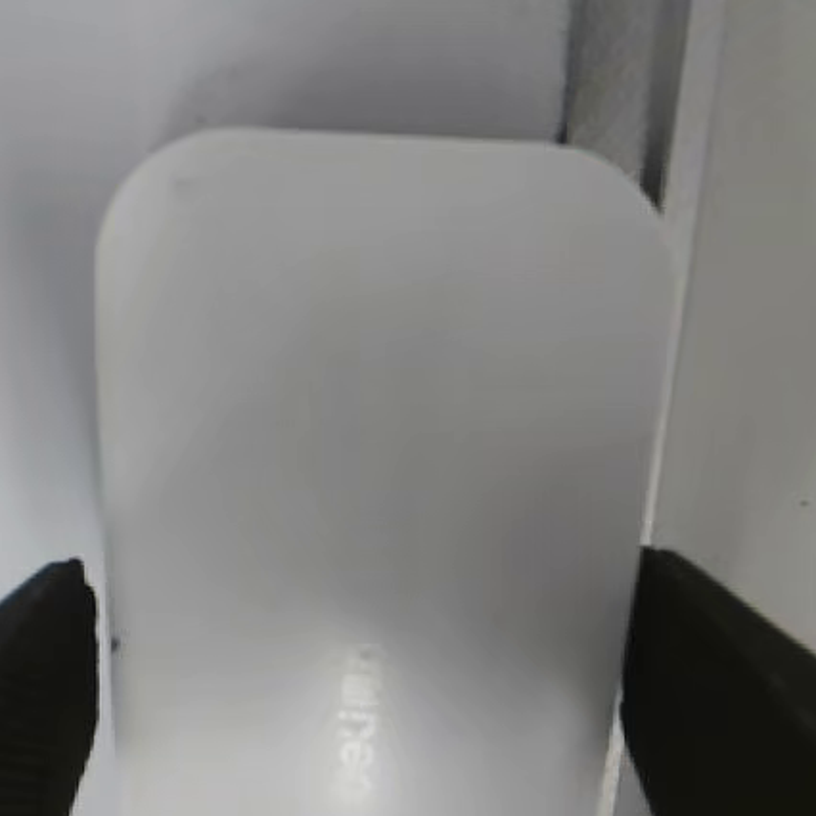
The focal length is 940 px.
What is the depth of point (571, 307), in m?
0.10
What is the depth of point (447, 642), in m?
0.11
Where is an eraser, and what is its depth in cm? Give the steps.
Pixel: (372, 479)
Edges: (104, 523), (640, 523)
Size in pixels = 640 − 104 = 536 px
Actual size ≈ 6.3 cm
Distance from the camera = focal length × actual size / size in pixels = 940 × 6.3 / 536 = 11.0 cm
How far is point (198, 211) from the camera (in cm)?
9.9
